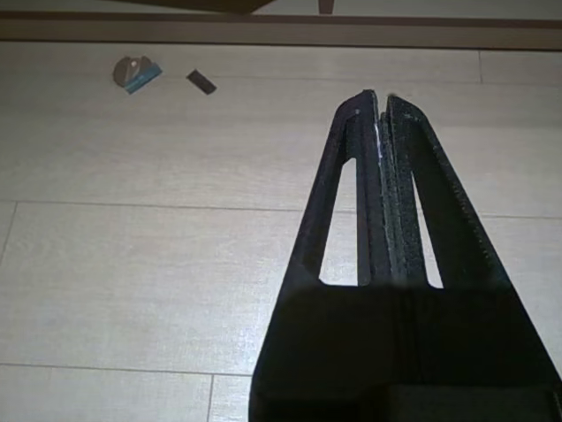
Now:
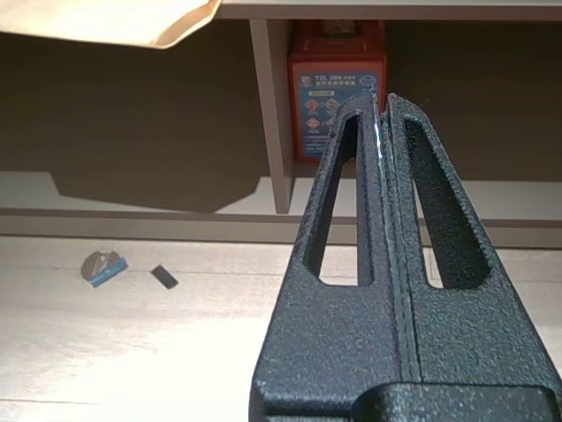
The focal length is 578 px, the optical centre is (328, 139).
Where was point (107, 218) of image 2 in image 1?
[135, 21]
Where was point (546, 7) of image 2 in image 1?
out of view
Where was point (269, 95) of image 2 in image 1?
out of view
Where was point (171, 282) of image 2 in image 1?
[210, 88]
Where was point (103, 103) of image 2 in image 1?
out of view
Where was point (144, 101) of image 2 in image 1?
out of view
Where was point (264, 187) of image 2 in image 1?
out of view
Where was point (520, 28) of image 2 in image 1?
out of view
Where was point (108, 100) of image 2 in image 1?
out of view
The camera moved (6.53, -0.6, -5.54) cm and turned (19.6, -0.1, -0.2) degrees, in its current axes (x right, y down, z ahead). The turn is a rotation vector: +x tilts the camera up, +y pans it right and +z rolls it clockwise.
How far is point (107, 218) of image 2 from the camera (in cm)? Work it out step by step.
In image 1: (135, 21)
Lens distortion: small
With the camera's turn undone = (135, 21) rotated by (-19.6, 0.1, 0.2) degrees = (138, 220)
Parallax in x = 138 − 107 = 31 px
Pixels from centre = 138 − 328 = -190 px
Depth = (focal length × move right − pixels from centre × move ahead) / parallax = (578 × 6.53 − (-190) × (-5.54)) / 31 = (3774.34 − 1052.6) / 31 = 2721.74 / 31 = 87.8 cm
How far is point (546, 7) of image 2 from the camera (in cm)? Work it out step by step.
In image 1: out of view, so can't triangulate
Depth by eye ≈ 59.2 cm
